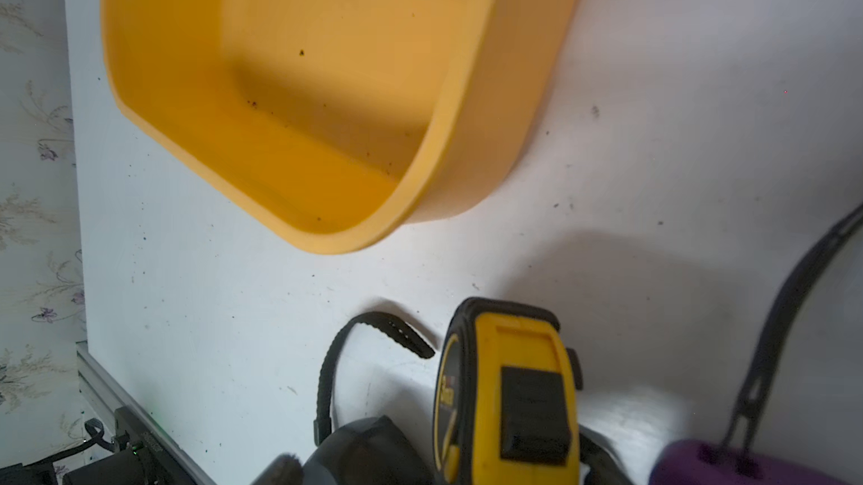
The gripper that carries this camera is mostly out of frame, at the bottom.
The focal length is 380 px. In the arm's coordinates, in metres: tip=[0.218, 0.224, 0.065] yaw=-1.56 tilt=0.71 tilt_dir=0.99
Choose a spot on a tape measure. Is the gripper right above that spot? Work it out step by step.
Tape measure: pixel (507, 444)
Spot straight below the gripper: (528, 392)
Error right in the image ≈ 0.019 m (measured parallel to the ground, though from here the point appears left of the landing spot)
Error up in the image ≈ 0.016 m (measured parallel to the ground, though from here the point appears below the landing spot)
Image right, in the arm's axes = (cos(yaw), sin(yaw)) = (cos(-1.56), sin(-1.56)) = (0.011, -1.000)
Image up, in the arm's axes = (-sin(yaw), cos(yaw)) = (1.000, 0.011)
Move = error right · image right + error up · image up = 0.019 · (0.011, -1.000) + 0.016 · (1.000, 0.011) = (0.016, -0.019) m
New position = tip + move = (0.218, 0.224) + (0.016, -0.019) = (0.234, 0.205) m
Length of the move = √(0.016² + (-0.019)²) = 0.025 m
Lined up (within 0.02 m)? 0.025 ≥ 0.02, so no
